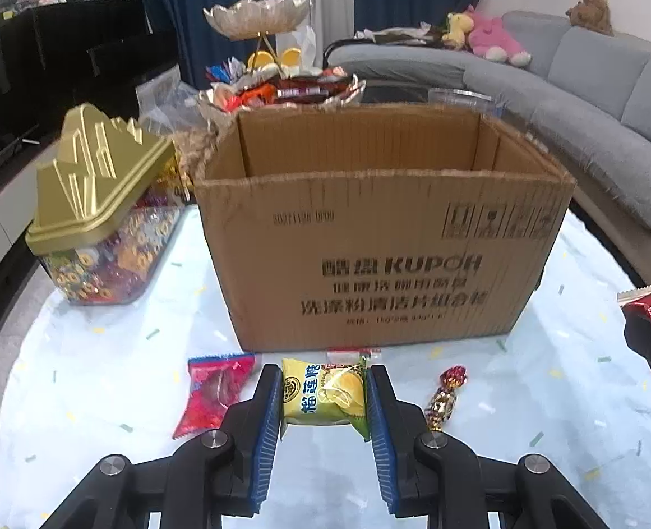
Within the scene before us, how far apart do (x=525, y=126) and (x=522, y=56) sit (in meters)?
1.004

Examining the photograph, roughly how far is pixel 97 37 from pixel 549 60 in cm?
278.7

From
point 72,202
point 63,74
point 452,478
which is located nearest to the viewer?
point 452,478

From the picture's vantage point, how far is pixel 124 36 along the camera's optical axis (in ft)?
5.786

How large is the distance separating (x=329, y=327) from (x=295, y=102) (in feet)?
1.219

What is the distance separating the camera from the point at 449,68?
5.281 ft

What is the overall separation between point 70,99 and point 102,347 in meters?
1.643

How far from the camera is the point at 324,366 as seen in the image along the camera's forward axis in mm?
113

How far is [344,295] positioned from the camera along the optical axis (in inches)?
8.87

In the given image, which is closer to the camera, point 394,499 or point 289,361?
point 394,499

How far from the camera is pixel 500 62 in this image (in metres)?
1.724

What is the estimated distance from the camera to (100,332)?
0.946 feet

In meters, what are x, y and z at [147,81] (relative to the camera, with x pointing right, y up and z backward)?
(-0.990, 1.044, -1.555)

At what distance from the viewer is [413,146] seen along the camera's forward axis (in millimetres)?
304

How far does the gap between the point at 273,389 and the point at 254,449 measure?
2.8cm

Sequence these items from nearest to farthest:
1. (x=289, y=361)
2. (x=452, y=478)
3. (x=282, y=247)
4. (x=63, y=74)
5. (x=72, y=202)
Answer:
(x=452, y=478) < (x=289, y=361) < (x=282, y=247) < (x=72, y=202) < (x=63, y=74)

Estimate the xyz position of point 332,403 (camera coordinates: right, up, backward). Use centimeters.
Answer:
(0.2, -4.3, -10.1)

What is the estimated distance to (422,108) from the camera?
0.283 m

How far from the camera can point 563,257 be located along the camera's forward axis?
0.346 meters

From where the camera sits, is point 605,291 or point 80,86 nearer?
point 605,291

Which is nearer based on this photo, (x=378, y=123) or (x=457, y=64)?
(x=378, y=123)

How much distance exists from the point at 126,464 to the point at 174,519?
22mm

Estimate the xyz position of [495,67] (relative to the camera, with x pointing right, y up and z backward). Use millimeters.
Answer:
(955, 1136, -1554)
